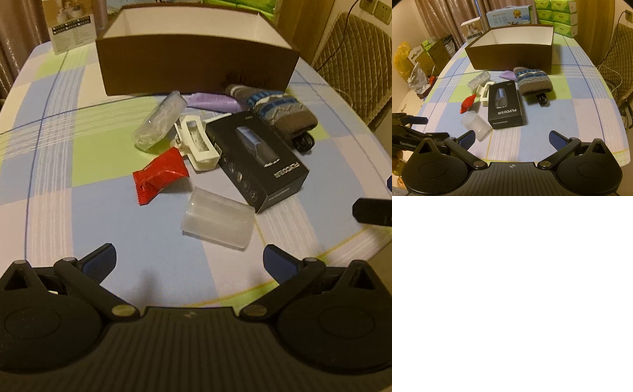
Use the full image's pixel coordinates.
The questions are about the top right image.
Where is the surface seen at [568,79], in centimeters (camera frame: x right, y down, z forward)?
(19.4, -8.4, 34.7)

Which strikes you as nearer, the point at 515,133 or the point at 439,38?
the point at 515,133

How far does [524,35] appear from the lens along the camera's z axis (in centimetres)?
50.5

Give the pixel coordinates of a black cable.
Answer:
(542,98)

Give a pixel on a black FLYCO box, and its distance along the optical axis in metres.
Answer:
(504, 105), 0.275 metres

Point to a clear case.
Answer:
(478,80)

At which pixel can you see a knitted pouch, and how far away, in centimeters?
[532,82], 28.9 centimeters

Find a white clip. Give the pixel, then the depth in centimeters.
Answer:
(483, 93), 34.4 centimeters

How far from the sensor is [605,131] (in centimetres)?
21.5

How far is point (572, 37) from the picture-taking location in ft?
1.725

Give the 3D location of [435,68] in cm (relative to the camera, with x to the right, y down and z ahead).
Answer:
(-89.3, -41.6, 104.4)

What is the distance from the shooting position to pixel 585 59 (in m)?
0.397

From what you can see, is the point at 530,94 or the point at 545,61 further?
the point at 545,61

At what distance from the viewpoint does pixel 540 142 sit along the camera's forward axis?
24.7cm

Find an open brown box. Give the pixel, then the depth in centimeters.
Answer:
(512,54), 35.8 centimeters

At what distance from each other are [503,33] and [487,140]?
0.540m

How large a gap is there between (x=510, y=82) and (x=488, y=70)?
0.612 feet

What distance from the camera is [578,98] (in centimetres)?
29.5

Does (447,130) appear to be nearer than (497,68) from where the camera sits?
Yes

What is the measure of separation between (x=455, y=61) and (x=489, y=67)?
32.2 cm

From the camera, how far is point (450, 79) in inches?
19.26

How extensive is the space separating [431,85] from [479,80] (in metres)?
0.937

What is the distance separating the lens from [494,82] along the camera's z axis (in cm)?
36.7
